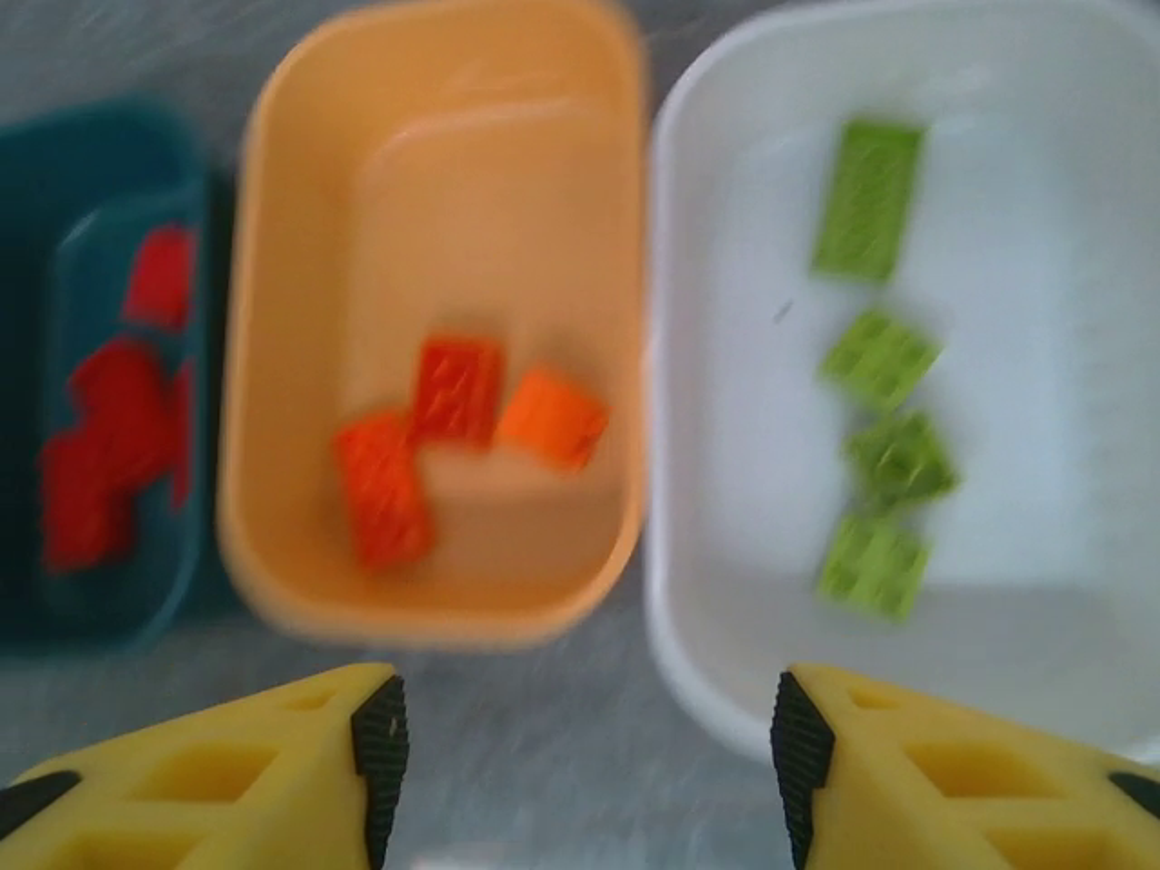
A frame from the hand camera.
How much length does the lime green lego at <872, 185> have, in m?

Roughly 0.063 metres.

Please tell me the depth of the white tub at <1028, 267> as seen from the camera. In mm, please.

I'd say 267 millimetres.

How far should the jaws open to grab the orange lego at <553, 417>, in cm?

I'd say 4.0 centimetres.

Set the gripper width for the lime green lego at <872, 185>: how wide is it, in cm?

The lime green lego at <872, 185>: about 3.0 centimetres.

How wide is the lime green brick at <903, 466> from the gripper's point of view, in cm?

It measures about 3.2 centimetres.

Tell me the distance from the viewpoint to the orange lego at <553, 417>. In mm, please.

Its depth is about 281 millimetres.

